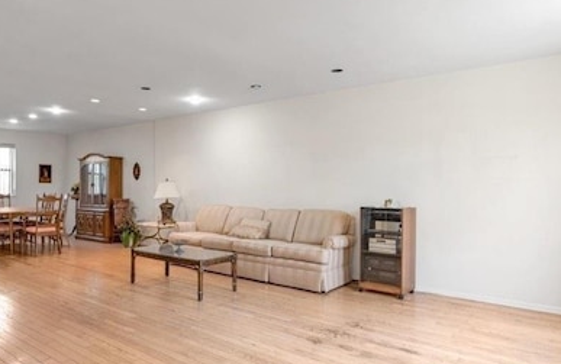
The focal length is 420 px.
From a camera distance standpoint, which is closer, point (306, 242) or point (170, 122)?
point (306, 242)

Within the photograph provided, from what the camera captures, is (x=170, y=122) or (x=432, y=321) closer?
(x=432, y=321)

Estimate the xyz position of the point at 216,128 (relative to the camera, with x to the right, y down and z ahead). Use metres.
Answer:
(-1.13, -0.94, 7.21)

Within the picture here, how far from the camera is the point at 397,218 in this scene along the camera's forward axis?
197 inches

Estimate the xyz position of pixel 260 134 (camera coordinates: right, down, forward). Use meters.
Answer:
(-0.34, -0.77, 6.65)

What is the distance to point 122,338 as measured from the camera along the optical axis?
3290 mm

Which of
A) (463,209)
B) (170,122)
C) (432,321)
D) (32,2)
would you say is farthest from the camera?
(170,122)

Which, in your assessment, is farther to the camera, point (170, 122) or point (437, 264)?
point (170, 122)

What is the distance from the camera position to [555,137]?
439 cm

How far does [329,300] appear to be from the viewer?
15.3 feet

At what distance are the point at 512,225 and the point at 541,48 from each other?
178cm

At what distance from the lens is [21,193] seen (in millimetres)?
9577

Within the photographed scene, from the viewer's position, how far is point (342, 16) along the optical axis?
3247 mm

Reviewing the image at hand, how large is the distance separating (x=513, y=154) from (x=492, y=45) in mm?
1235

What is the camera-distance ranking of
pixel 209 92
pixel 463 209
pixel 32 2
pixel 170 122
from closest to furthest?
pixel 32 2
pixel 463 209
pixel 209 92
pixel 170 122

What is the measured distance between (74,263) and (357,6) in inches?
221

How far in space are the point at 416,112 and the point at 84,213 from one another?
7.37 metres

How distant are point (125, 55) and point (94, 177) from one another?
5716 millimetres

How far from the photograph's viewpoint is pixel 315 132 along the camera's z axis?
6051 mm

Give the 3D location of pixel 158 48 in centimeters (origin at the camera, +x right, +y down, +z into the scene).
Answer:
(-118, -128, 390)

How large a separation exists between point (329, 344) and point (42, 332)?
236cm

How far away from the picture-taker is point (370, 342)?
135 inches

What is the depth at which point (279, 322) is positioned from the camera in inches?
151
